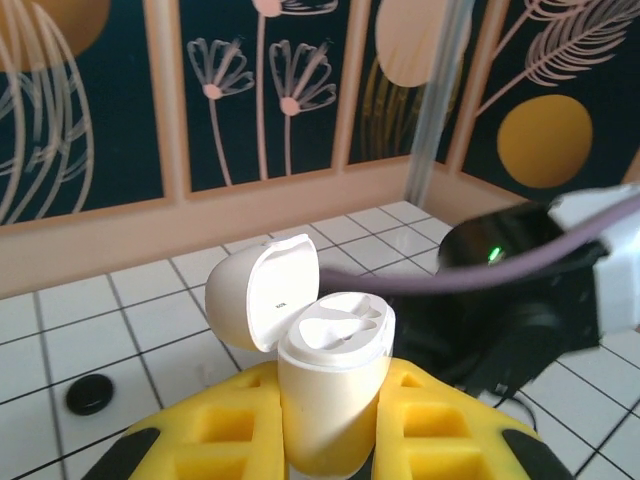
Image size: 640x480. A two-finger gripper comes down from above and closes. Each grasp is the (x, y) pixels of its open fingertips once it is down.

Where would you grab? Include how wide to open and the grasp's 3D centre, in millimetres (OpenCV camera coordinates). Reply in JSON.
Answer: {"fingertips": [[55, 412], [124, 383]], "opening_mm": 70, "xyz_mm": [-258, 176, 445]}

